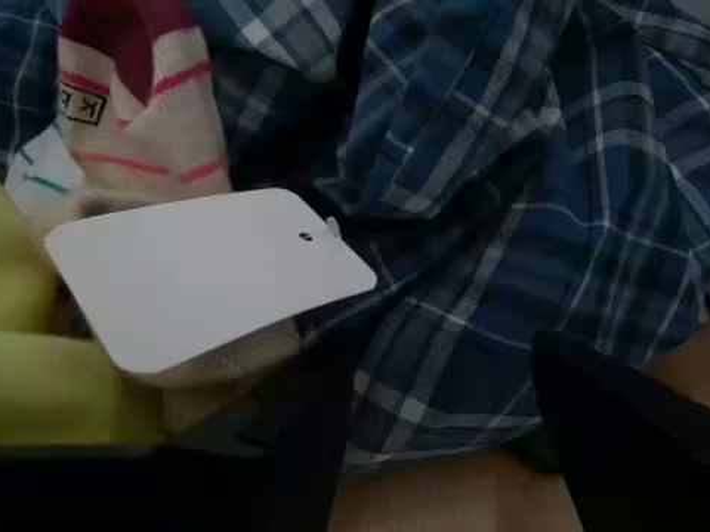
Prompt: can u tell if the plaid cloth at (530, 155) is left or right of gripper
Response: Hmm, right.

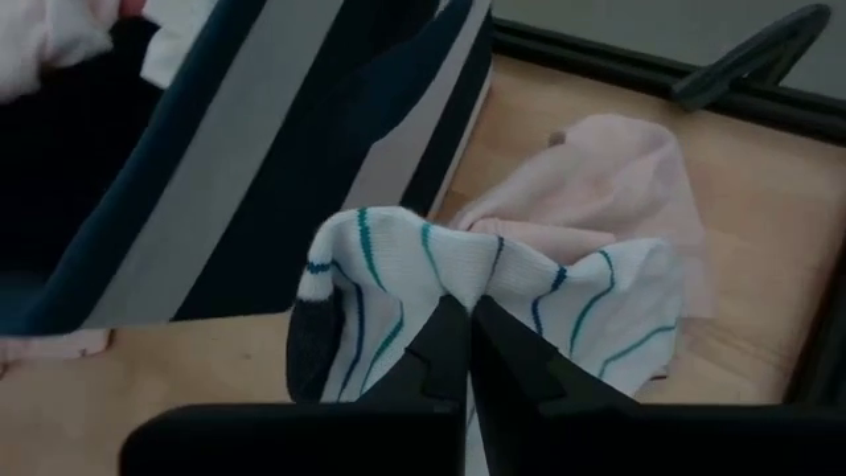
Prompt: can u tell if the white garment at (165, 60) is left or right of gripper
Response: Hmm, left.

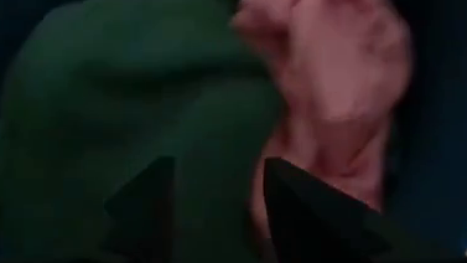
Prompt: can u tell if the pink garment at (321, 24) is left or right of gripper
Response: Hmm, right.

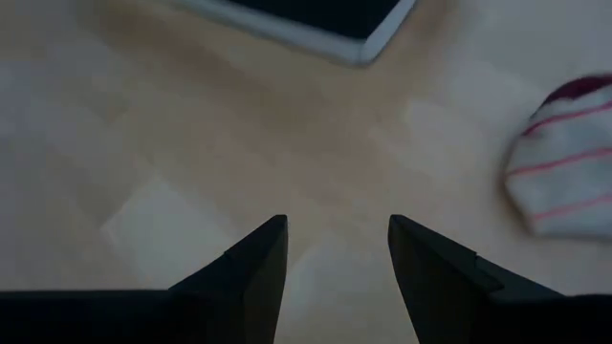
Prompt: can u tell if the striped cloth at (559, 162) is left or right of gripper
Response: Hmm, right.

